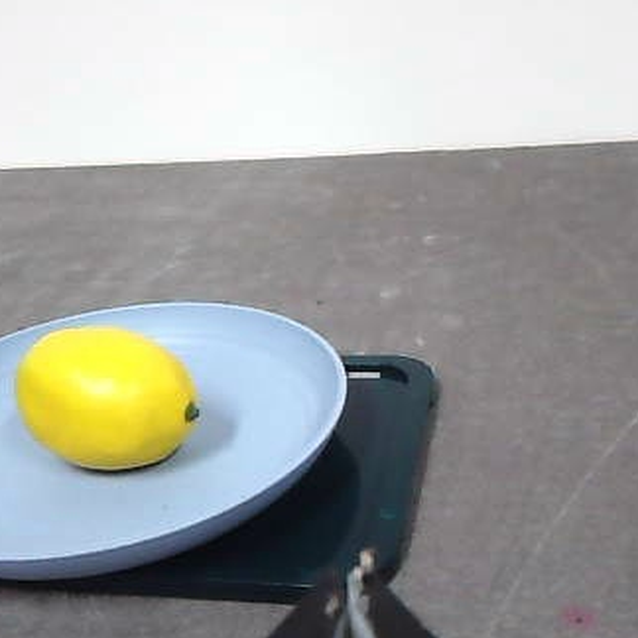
Please report the distance between the lens and the black tray.
Answer: Approx. 34.2 cm.
Does the width of the lemon exceed 4 cm? Return a boolean.
Answer: True
What depth would a depth sensor at the camera report for the lemon?
Answer: Approx. 33.7 cm.
The black tray seen at column 353, row 503 and the lemon seen at column 107, row 396: distance?
Answer: Approx. 10.2 cm.
